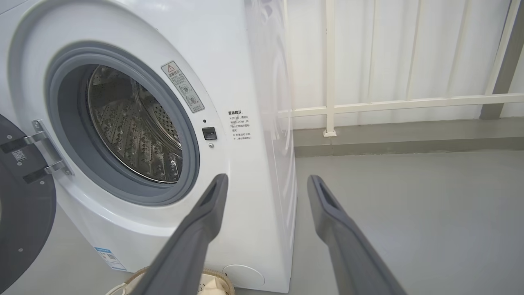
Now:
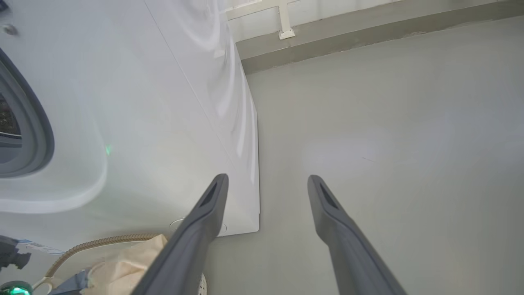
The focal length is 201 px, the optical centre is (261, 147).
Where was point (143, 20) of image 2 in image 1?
[272, 152]
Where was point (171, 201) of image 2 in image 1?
[238, 247]
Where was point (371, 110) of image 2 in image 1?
[396, 212]
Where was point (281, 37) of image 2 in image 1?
[324, 135]
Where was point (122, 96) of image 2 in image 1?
[251, 183]
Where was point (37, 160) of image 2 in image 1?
[172, 198]
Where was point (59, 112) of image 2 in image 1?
[207, 179]
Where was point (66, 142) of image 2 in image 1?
[197, 193]
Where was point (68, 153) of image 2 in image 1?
[193, 199]
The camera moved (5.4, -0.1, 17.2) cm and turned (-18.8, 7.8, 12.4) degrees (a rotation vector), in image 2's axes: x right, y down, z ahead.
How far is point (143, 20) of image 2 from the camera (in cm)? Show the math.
Same point in image 1: (272, 152)
Lens distortion: small
With the camera's turn undone = (272, 152) rotated by (18.8, -7.8, -12.4) degrees = (238, 85)
Parallax in x = 238 − 143 = 95 px
Pixels from centre = 238 − 261 = -23 px
Depth = (focal length × move right − pixels from centre × move ahead) ÷ parallax = (201 × 5.4 − (-23) × 17.2) ÷ 95 = (1085.4 − (-395.6)) ÷ 95 = 1481 ÷ 95 = 15.6 cm
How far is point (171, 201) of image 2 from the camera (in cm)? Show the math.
Same point in image 1: (238, 247)
Lens distortion: small
With the camera's turn undone = (238, 247) rotated by (18.8, -7.8, -12.4) degrees = (227, 180)
Parallax in x = 227 − 171 = 56 px
Pixels from centre = 227 − 261 = -34 px
Depth = (focal length × move right − pixels from centre × move ahead) ÷ parallax = (201 × 5.4 − (-34) × 17.2) ÷ 56 = (1085.4 − (-584.8)) ÷ 56 = 1670.2 ÷ 56 = 29.8 cm
